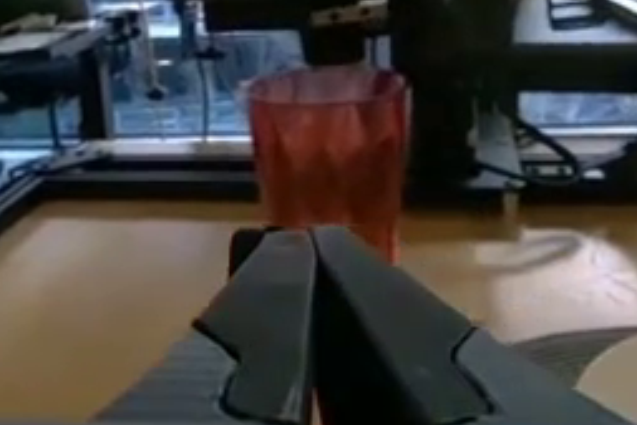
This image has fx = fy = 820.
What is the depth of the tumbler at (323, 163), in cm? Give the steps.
Real size ~ 8.4 cm
Opposite edges: (255, 163), (404, 163)
Size in pixels = 404 - 255 = 149 px
Distance from the camera = focal length * real size / size in pixels = 820 * 8.4 / 149 = 46.2 cm
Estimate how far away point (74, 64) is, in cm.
223.2
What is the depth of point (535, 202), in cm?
65.3
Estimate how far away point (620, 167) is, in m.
0.630
